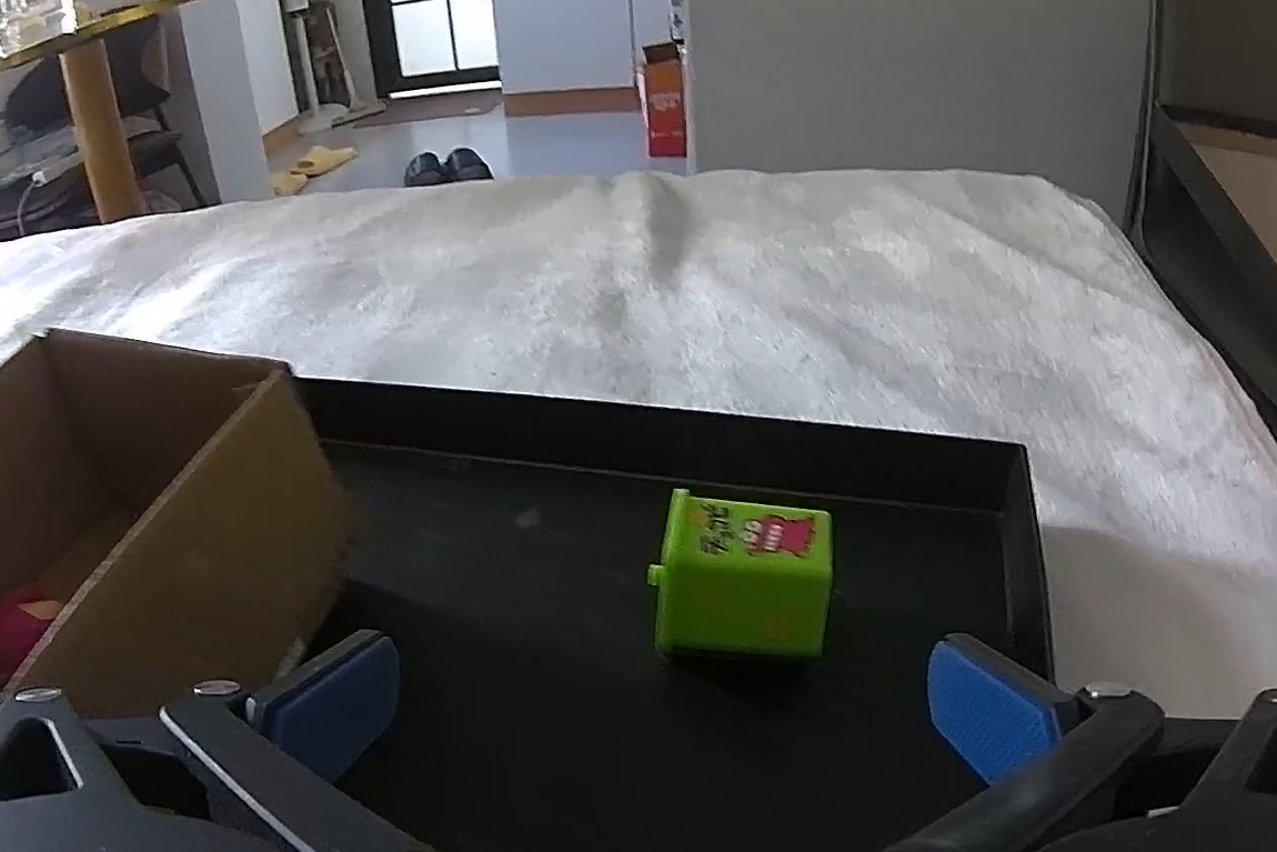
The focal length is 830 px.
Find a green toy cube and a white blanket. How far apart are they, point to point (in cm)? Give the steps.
Green toy cube: pixel (742, 574), depth ~ 21.8 cm
White blanket: pixel (751, 297), depth ~ 45.6 cm
Offset in the image plane ~ 11.8 cm
Depth offset = 45.6 - 21.8 = 23.8 cm
Straight-line distance = sqrt(offset in the image plane**2 + depth offset**2) = sqrt(11.8**2 + 23.8**2) = 26.6 cm
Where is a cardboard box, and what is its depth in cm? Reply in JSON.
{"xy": [84, 485], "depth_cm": 28.7}
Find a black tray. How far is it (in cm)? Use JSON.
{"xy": [529, 508], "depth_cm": 30.8}
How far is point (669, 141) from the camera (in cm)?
202.2
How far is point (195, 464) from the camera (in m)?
0.192
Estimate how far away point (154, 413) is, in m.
0.258
